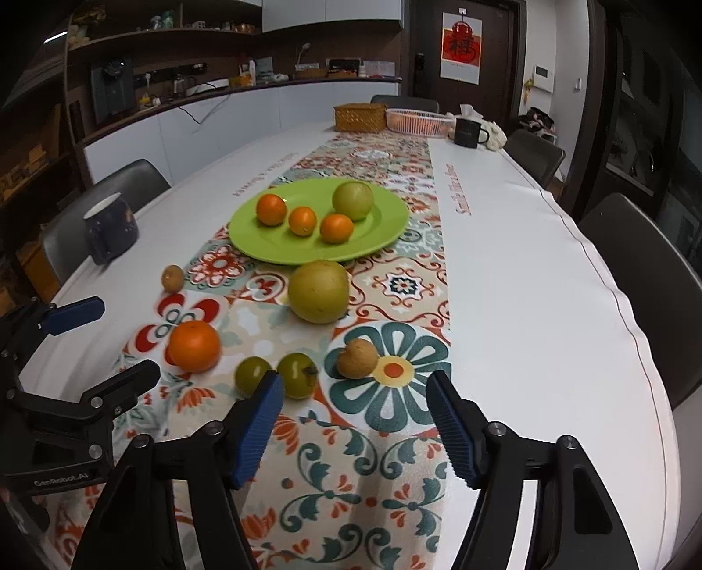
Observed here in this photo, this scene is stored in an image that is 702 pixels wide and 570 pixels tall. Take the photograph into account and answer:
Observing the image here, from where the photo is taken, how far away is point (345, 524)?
4.49 inches

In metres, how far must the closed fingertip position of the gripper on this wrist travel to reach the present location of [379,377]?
0.058

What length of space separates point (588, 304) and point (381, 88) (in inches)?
75.96

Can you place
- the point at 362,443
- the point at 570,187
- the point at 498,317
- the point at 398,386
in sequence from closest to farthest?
1. the point at 362,443
2. the point at 398,386
3. the point at 498,317
4. the point at 570,187

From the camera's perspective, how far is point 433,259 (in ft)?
0.921

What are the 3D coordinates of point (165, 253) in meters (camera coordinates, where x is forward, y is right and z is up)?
(0.298, -0.257, 0.066)

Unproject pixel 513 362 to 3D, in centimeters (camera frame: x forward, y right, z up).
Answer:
(18.9, 12.9, -4.9)

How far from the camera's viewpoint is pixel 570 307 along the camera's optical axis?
9.17 inches

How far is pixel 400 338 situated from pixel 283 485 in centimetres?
13.7

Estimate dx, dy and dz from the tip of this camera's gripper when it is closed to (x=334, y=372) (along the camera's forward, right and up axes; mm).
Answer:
(58, -16, -13)

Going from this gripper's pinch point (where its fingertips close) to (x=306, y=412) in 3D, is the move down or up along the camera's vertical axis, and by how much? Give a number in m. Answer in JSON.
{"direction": "down", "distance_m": 0.036}

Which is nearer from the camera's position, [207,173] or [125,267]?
[125,267]

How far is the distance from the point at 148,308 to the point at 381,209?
0.301m

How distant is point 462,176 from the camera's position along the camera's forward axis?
497 millimetres

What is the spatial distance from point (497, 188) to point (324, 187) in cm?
35.2

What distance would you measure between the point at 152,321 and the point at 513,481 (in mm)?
296

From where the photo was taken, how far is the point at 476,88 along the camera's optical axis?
1573 millimetres

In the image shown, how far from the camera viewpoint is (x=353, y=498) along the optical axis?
12.6 centimetres

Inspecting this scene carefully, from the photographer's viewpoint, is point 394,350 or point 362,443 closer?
point 362,443

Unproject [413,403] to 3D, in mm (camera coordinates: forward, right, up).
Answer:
(170, 39, -68)

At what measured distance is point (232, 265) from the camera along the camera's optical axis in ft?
0.893

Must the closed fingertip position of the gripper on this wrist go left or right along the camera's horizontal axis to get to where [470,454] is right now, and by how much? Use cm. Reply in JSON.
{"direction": "right", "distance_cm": 3.4}

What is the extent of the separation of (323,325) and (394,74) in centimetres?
221.0

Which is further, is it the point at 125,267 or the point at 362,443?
the point at 125,267

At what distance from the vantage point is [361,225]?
1.036ft

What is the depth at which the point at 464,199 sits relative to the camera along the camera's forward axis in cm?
40.2

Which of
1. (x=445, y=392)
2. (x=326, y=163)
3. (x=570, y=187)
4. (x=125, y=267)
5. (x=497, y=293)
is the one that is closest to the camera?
(x=445, y=392)
